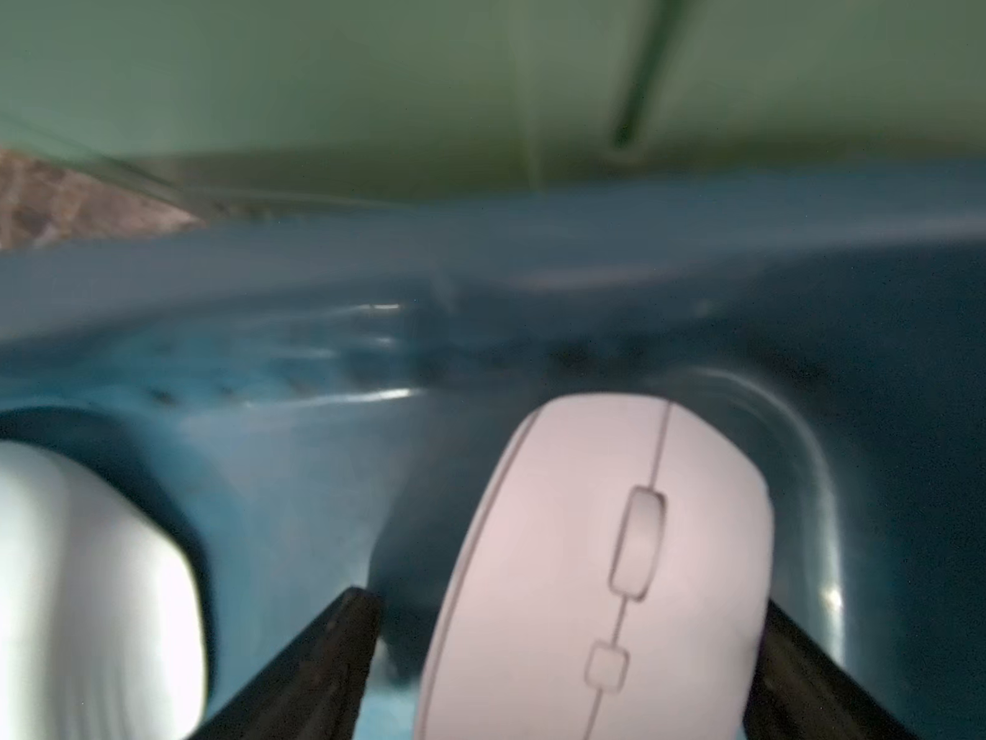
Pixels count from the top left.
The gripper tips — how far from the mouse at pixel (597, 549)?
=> roughly 0.039 meters
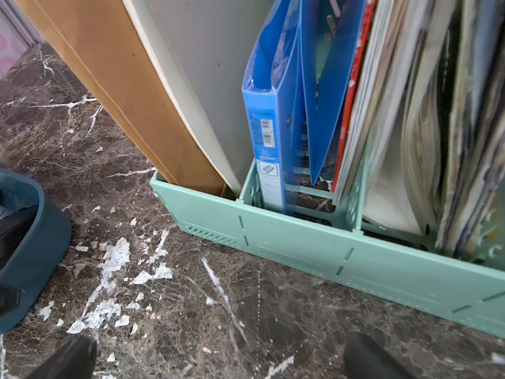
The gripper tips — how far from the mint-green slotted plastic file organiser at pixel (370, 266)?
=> roughly 0.144 meters
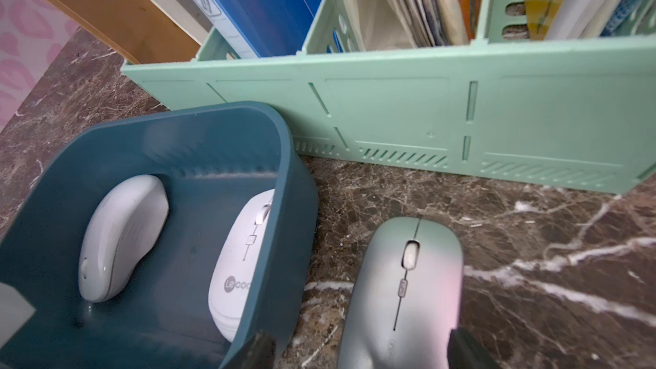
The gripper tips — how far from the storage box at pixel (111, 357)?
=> roughly 0.191 meters
